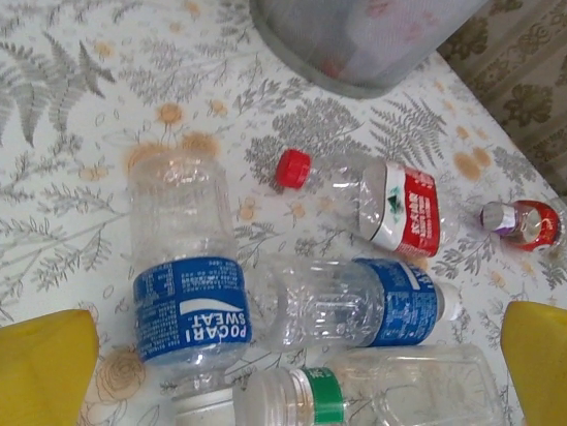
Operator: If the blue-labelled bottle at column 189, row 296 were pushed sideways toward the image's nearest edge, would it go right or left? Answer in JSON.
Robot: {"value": "left"}
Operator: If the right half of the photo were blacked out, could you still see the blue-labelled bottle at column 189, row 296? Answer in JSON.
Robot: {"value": "yes"}
